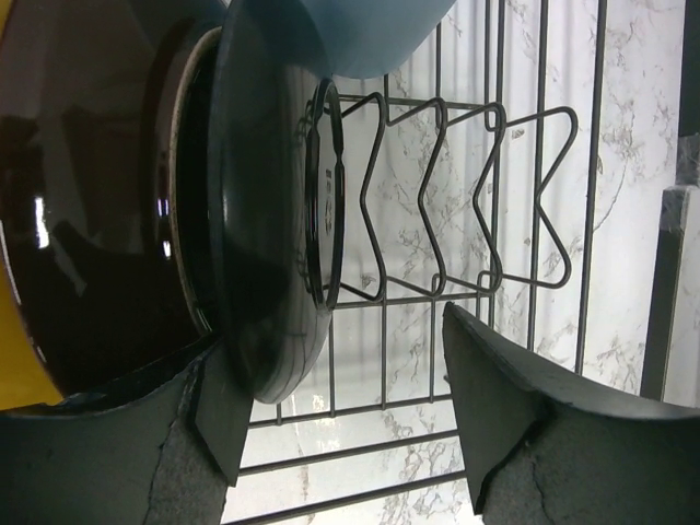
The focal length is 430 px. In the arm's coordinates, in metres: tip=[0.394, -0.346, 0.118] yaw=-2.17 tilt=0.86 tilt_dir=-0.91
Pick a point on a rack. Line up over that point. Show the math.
Rack: at (489, 109)
Spot straight below the gripper: (295, 285)
Gap right in the picture ~ 0.124 m
Gap up in the picture ~ 0.108 m
Picture right, in the arm's axes = (cos(yaw), sin(yaw)) = (cos(-2.17), sin(-2.17)) = (-0.564, -0.826)
Picture up, in the arm's axes = (-sin(yaw), cos(yaw)) = (0.826, -0.564)
Move = gap right * picture right + gap up * picture up = 0.124 * (-0.564, -0.826) + 0.108 * (0.826, -0.564) = (0.019, -0.163) m
Target = tip + move = (0.394, -0.346) + (0.019, -0.163) = (0.413, -0.509) m
Length of the move = sqrt(0.019**2 + (-0.163)**2) = 0.164 m
Lined up before moving (within 0.02 m)? 0.164 >= 0.02, so no
